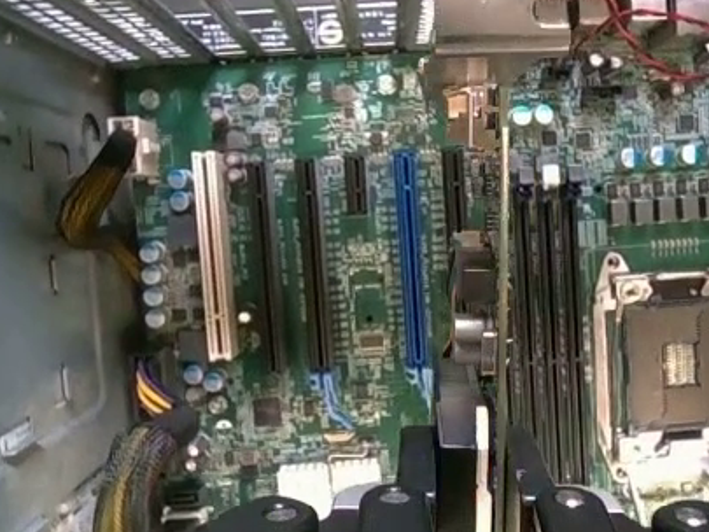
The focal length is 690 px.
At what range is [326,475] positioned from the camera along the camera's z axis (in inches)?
11.62

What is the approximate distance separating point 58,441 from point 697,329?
255 mm

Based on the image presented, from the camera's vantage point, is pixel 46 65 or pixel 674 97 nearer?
pixel 46 65

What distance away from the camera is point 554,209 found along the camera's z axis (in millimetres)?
286

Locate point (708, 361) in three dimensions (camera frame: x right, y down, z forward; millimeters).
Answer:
(154, 42, 288)

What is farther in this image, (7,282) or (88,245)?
(88,245)

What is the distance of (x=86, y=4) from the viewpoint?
0.683 ft

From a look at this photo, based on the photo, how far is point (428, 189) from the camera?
0.956 feet

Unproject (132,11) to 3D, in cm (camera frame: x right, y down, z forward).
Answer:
(-6.9, -7.9, 22.0)

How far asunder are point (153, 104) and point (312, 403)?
144 millimetres

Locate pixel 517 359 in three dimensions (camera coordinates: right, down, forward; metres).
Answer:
(0.070, 0.040, 0.292)

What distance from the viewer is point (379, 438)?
299 millimetres

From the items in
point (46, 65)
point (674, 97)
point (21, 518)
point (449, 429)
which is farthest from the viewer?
point (674, 97)

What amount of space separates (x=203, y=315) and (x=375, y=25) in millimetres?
139

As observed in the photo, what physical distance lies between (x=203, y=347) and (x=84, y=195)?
0.295ft

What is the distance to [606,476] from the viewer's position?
0.294 meters

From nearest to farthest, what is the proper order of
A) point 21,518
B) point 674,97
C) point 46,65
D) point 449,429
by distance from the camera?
1. point 449,429
2. point 21,518
3. point 46,65
4. point 674,97

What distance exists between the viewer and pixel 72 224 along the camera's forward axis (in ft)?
0.771

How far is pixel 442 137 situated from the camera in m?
0.291

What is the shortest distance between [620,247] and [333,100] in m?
0.138

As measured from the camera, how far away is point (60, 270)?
250 mm

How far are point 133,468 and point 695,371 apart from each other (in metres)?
0.229

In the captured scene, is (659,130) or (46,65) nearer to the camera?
(46,65)
